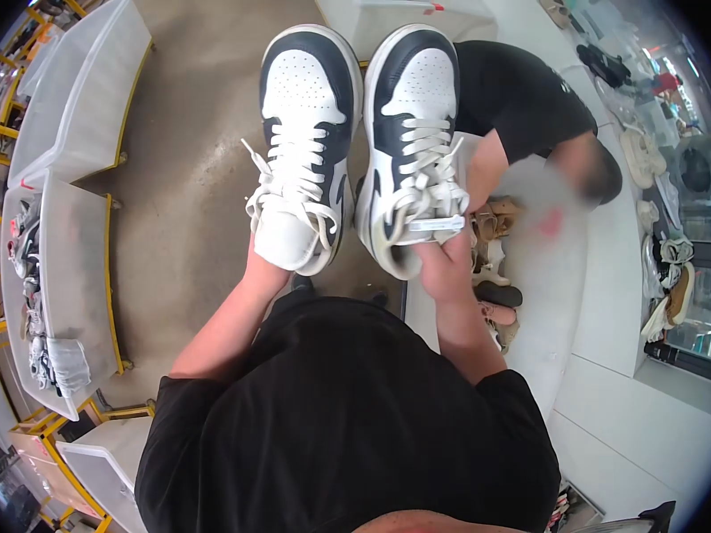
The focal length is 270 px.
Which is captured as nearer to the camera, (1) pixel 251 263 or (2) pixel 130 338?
(1) pixel 251 263

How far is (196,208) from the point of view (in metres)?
1.444

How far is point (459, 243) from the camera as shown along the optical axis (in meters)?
0.291

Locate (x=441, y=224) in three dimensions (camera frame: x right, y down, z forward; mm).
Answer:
(81, -40, 247)

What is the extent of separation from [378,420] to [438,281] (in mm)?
158

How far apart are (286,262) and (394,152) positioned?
0.133 metres

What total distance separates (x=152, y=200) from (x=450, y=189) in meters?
1.979

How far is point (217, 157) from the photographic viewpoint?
143.8 centimetres

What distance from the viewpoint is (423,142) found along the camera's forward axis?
21.0 cm

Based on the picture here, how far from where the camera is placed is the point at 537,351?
3.987 ft

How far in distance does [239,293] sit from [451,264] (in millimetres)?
264

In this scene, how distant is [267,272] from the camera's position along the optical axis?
0.318m

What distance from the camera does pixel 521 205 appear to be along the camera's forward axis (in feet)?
4.033

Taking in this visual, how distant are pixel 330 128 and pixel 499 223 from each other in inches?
56.84

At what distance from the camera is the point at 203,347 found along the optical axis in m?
0.344

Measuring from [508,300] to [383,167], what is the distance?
144.1 cm

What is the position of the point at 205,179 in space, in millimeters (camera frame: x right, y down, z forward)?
(-921, -546, 1443)

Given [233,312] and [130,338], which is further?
[130,338]

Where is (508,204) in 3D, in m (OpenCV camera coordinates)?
(0.877, -0.359, 1.360)

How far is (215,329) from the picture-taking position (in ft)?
1.137
